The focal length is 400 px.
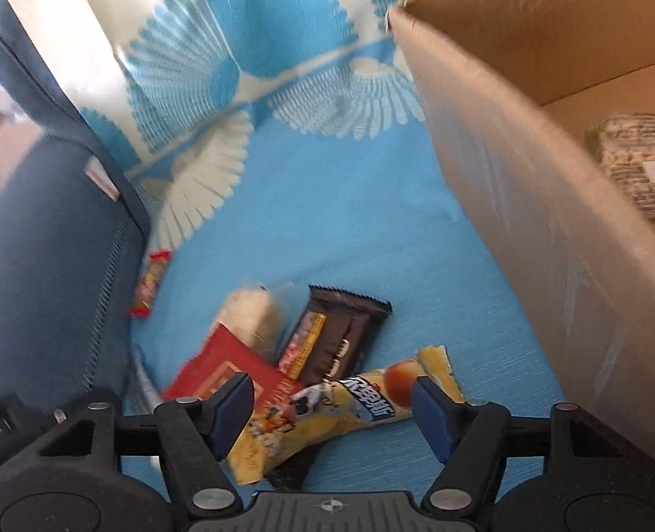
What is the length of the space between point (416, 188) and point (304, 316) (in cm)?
12.2

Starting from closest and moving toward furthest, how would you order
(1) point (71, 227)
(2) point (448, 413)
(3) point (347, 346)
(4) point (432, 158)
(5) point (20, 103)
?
(2) point (448, 413), (3) point (347, 346), (4) point (432, 158), (1) point (71, 227), (5) point (20, 103)

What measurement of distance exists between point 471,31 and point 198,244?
28.5 cm

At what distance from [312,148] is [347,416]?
0.847ft

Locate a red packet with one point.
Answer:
(225, 374)

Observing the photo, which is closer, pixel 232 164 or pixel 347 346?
pixel 347 346

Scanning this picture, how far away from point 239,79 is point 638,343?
42.1 centimetres

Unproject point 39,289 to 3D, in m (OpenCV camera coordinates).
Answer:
(-0.235, 0.015, 0.267)

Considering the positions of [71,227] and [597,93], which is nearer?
[597,93]

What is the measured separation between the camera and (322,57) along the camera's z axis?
0.397 meters

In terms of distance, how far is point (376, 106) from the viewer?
1.189 ft

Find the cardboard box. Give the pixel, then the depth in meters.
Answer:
(524,154), 0.101 meters

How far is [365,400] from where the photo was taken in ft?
0.572

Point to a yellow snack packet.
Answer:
(337,412)

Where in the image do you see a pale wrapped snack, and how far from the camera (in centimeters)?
[251, 315], 23.6 centimeters

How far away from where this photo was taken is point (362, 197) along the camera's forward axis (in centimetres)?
29.5

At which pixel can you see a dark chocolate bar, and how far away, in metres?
[337,336], 0.218 metres

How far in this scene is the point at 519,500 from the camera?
51 mm

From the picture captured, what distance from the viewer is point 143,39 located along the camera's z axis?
13.99 inches

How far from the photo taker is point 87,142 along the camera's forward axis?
1.312 ft

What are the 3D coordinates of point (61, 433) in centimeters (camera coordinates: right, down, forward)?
(-5.8, 3.6, 6.8)

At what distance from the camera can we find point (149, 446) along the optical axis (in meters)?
0.081
